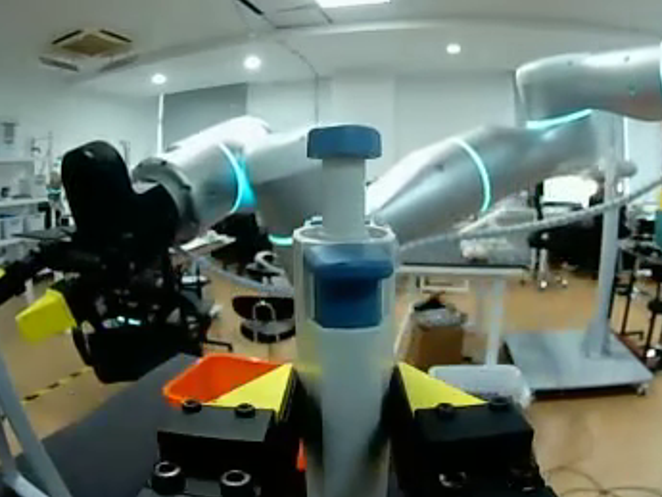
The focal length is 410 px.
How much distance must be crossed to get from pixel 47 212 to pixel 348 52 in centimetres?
404.9

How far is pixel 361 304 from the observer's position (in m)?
0.104

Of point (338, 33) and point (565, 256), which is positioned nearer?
point (338, 33)

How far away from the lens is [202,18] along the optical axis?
10.314ft

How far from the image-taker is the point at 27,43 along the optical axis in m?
2.818

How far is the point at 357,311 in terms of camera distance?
4.10 inches

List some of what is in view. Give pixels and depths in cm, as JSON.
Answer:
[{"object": "pipette", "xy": [346, 388], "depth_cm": 10.8}]

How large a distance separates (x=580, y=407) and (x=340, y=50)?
4047 millimetres

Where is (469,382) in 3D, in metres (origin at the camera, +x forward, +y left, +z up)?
(1.674, -0.607, -0.607)

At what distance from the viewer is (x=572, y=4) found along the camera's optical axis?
2.592 m

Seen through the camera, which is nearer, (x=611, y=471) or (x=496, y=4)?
(x=611, y=471)

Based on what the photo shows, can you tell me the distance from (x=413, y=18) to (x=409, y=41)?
0.438 metres

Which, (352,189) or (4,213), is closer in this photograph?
(352,189)

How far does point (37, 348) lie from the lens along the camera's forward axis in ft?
7.508

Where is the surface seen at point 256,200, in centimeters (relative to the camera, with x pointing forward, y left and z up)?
(42.2, 7.9, 5.0)

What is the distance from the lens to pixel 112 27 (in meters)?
2.988

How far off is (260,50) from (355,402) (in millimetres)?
4511

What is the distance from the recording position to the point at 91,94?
4.618m
